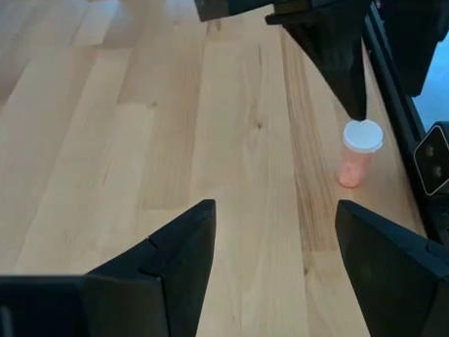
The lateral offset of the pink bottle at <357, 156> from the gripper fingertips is 0.070m to the right.
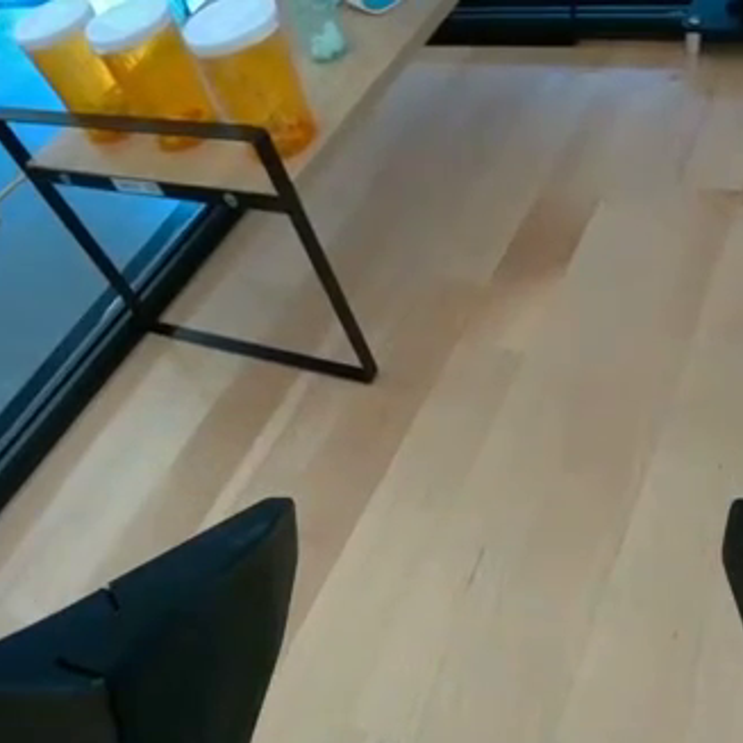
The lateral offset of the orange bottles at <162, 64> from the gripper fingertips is 0.154m to the left.
